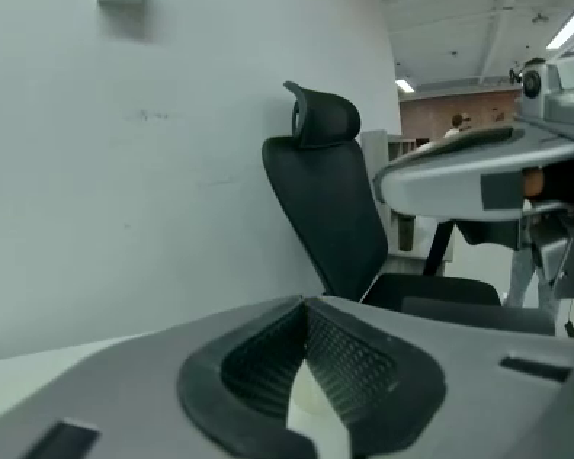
**Could you check if the point at (295, 55) is closer to the camera than 20 cm?**
No

**What's the 3D distance the point at (163, 35) to the point at (317, 42), in cm?**
60.0 cm

**distance from the point at (295, 55) to the point at (146, 26), in cm?**
46.3 cm

**Checking: how far is the point at (462, 53) from my camera right now, in cm?**
204.0 cm

**The point at (317, 42) and the point at (253, 16): which of them is farther from the lens?**
The point at (317, 42)

**Depth reading at the point at (146, 26), in cm?**
26.3 cm

**Give me the range from the camera to the point at (163, 35). Answer in cm.**
29.2 cm

